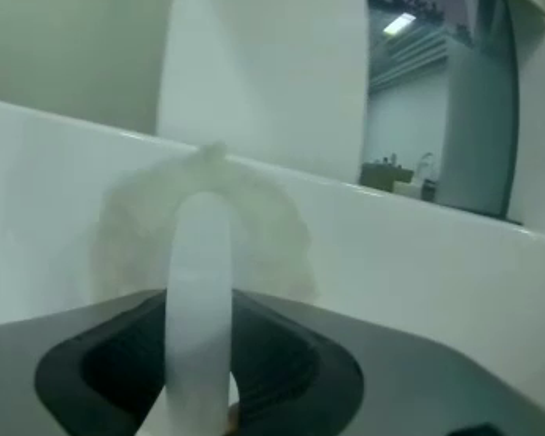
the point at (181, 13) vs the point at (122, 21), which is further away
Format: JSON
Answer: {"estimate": "point at (122, 21)"}
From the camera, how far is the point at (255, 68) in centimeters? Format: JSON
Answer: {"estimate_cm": 20.3}
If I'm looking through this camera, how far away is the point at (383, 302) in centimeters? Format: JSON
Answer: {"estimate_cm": 22.4}
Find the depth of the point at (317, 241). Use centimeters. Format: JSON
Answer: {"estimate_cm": 19.9}
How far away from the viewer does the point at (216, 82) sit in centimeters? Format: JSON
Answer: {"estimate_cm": 20.2}
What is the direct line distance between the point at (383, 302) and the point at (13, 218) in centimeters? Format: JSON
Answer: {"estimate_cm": 36.9}
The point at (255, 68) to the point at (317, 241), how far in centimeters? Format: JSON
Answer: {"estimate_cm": 17.1}
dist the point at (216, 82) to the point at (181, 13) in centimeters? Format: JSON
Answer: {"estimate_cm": 8.9}
